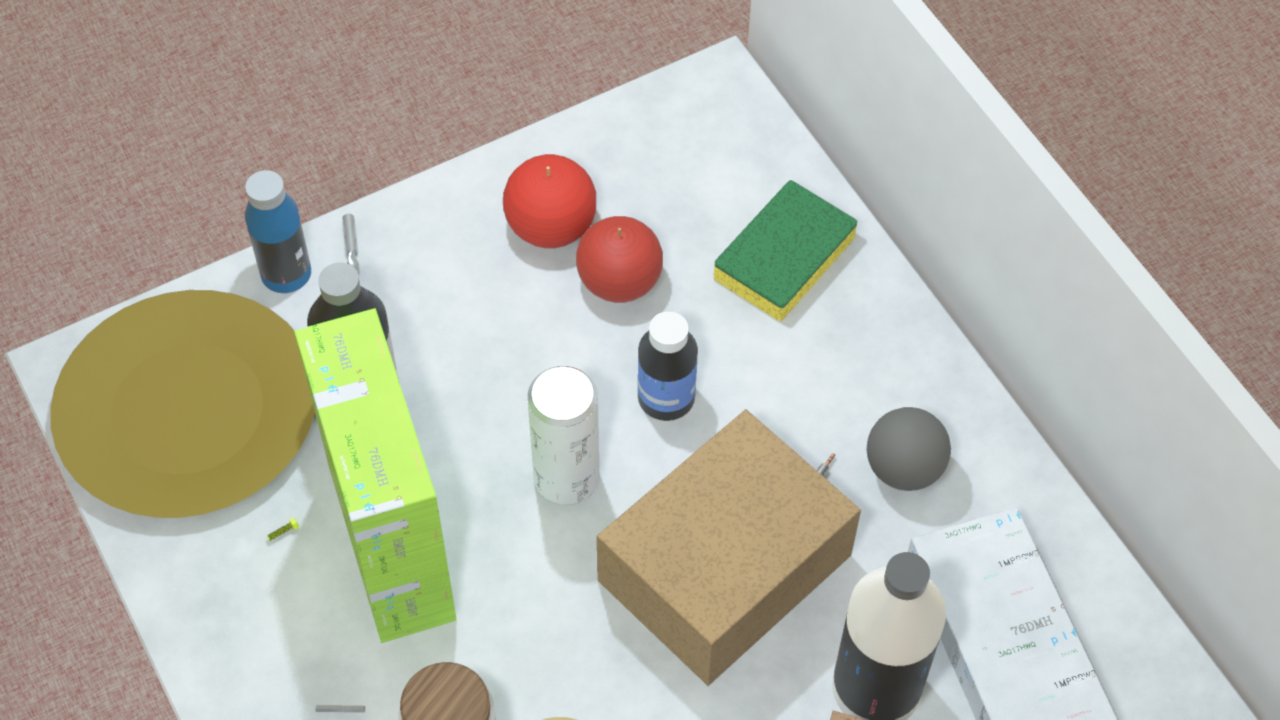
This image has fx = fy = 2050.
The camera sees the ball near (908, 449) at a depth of 5 ft.
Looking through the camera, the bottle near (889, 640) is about 5 ft away.
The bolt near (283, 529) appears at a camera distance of 5 ft.
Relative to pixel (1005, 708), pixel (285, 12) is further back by 5 ft.
